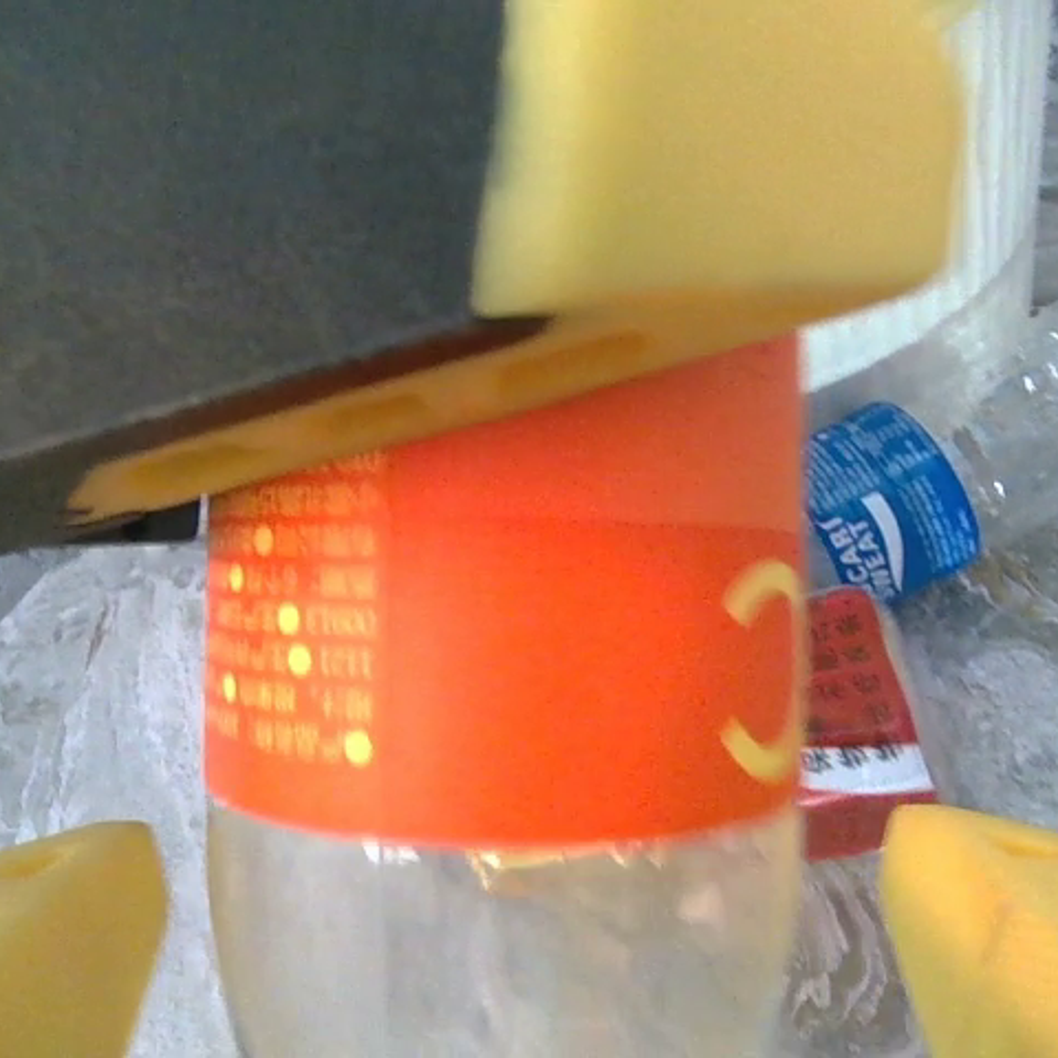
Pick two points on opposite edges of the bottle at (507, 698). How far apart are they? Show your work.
Real span ≈ 5.4 cm
Edge pixels: (208, 698), (799, 698)
Span in the image = 799 - 208 = 591 px
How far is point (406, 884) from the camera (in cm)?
7.0
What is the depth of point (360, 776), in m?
0.068
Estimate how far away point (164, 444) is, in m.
0.050
